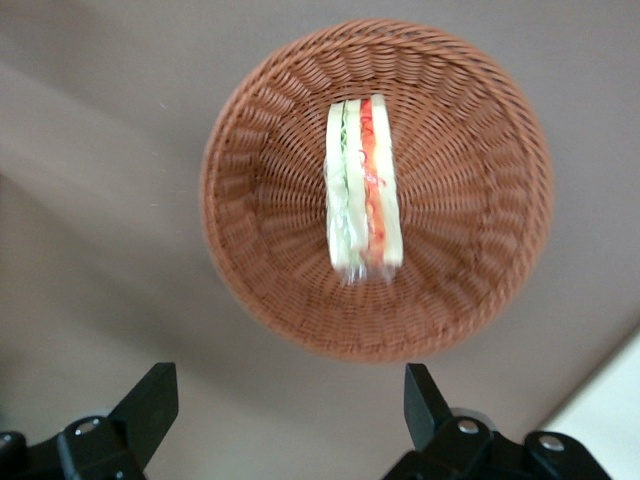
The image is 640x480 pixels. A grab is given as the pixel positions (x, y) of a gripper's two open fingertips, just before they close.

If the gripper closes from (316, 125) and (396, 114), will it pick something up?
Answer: No

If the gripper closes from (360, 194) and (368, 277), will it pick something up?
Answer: No

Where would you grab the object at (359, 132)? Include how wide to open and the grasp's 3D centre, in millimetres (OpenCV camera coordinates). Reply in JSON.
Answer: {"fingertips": [[306, 214], [420, 215]], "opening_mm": 83, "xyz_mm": [29, -22, 287]}

